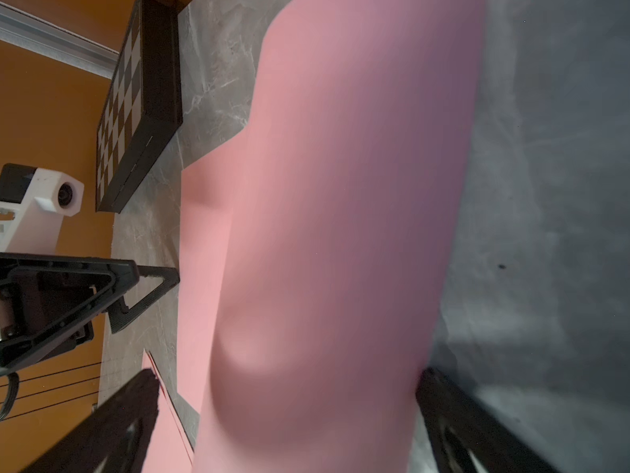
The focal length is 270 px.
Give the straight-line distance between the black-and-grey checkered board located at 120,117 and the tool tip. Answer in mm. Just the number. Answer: 387
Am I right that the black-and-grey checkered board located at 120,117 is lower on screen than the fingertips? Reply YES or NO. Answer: NO
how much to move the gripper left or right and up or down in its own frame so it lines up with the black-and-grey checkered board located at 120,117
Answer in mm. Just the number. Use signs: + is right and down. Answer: [-224, -54]
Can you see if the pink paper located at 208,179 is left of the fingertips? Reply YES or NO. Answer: YES
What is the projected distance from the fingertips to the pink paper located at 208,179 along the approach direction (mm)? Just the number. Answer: 170
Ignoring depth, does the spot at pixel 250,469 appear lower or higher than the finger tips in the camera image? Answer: lower
